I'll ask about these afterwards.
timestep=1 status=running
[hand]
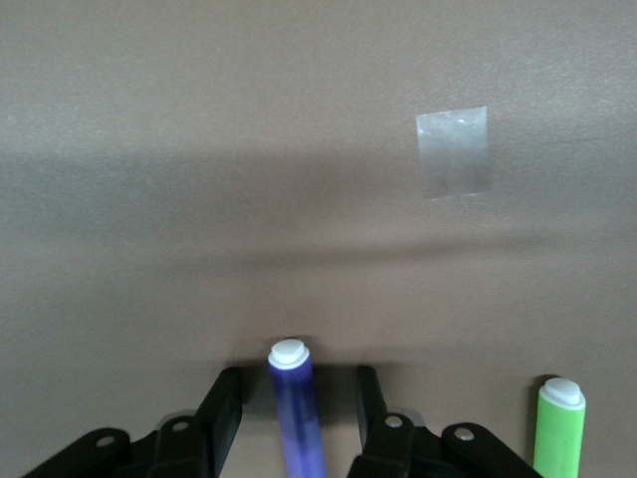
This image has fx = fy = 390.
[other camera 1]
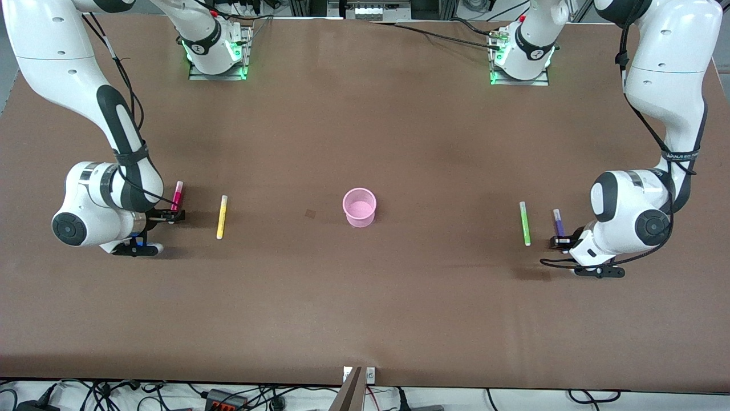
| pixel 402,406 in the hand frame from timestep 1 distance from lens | 15.7 centimetres |
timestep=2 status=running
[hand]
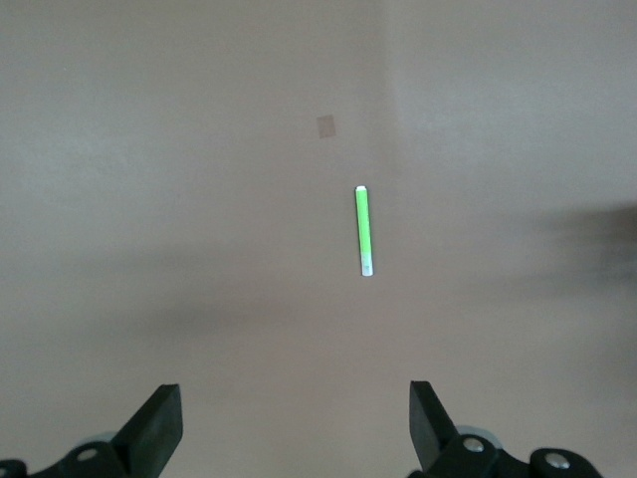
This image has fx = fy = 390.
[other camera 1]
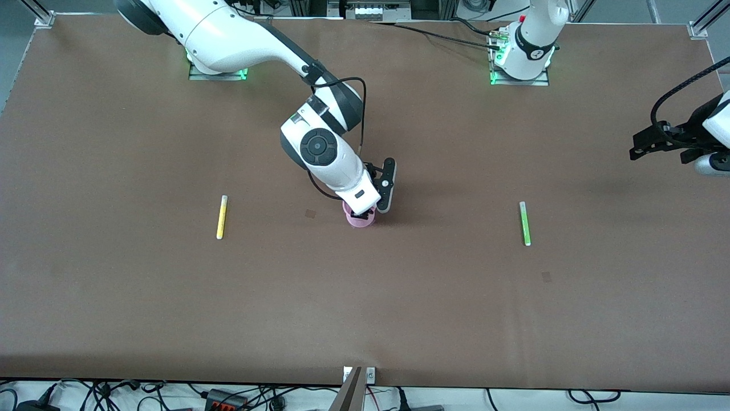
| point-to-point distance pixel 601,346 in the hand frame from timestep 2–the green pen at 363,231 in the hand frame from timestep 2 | 42.4 centimetres |
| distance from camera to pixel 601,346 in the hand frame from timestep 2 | 60.6 centimetres |
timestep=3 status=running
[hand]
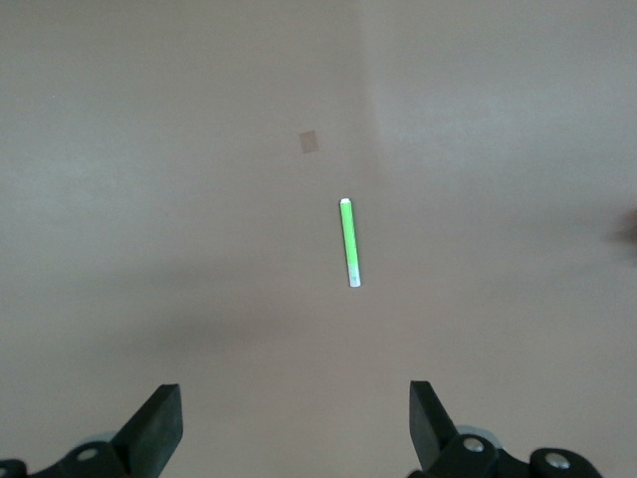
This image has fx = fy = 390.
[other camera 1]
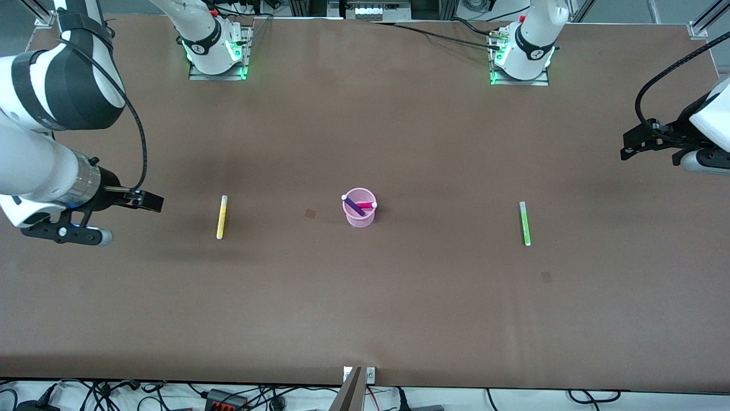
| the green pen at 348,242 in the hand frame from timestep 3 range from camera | 57.7 centimetres |
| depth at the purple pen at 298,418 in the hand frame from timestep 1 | 14.5 centimetres |
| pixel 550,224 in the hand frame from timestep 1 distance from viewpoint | 13.9 centimetres |
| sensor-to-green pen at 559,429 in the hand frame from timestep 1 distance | 14.9 centimetres |
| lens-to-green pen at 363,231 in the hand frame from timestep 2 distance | 56.7 centimetres |
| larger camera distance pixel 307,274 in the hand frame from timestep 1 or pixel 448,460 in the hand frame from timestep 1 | pixel 307,274 in the hand frame from timestep 1 |
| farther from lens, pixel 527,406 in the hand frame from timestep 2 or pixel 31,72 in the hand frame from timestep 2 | pixel 527,406 in the hand frame from timestep 2 |
